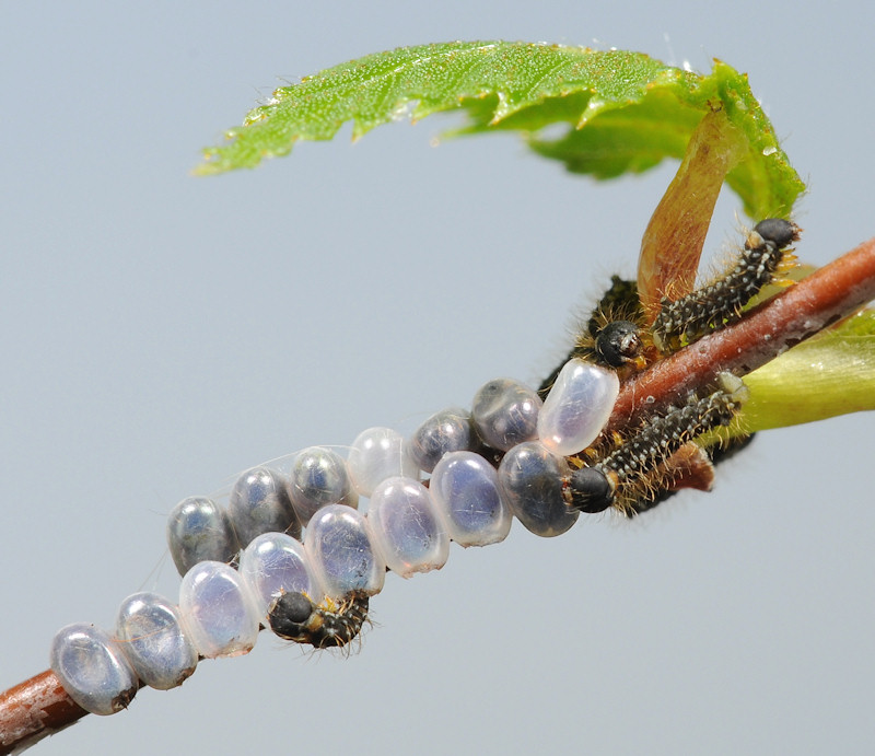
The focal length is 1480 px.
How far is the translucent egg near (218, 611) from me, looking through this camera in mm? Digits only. 30
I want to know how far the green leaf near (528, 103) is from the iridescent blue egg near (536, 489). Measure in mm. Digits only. 8
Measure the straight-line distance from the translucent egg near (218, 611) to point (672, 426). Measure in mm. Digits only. 10
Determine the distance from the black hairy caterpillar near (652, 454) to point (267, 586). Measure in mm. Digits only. 8
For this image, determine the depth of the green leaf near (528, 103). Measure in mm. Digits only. 29
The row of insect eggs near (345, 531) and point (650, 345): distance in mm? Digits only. 7
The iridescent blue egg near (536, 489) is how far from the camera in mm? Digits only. 30
